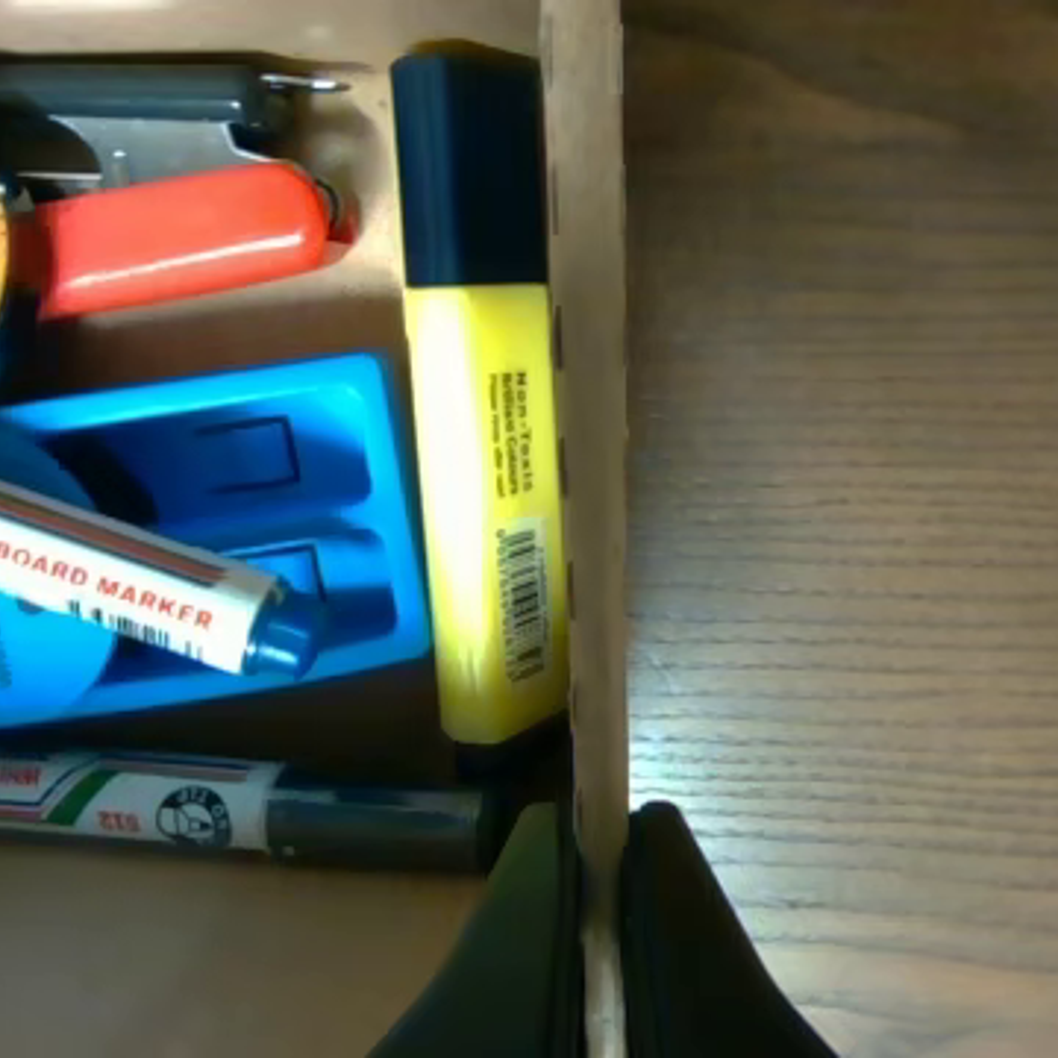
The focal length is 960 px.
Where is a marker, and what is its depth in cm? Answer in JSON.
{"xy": [157, 797], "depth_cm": 15.8}
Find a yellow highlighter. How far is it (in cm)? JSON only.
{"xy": [468, 142], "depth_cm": 13.8}
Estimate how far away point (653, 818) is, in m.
0.089
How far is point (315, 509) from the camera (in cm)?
15.1
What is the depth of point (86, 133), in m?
0.138
